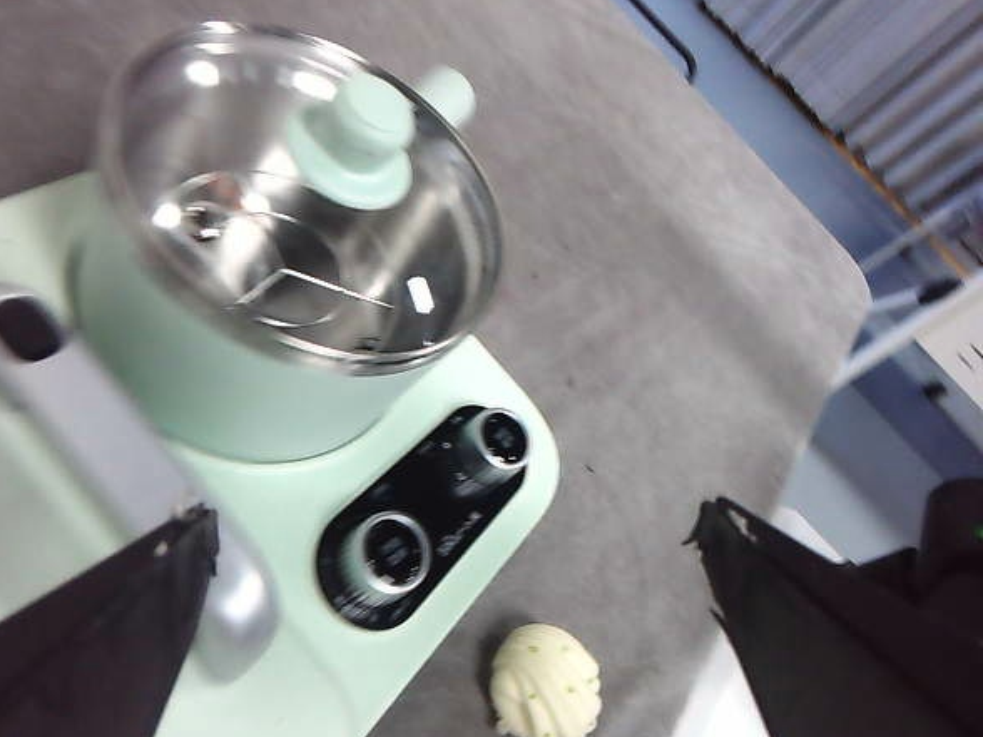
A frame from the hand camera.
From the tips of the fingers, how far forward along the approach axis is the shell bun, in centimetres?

17.3

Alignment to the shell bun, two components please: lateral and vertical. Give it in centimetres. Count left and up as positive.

(-3.8, -20.1)

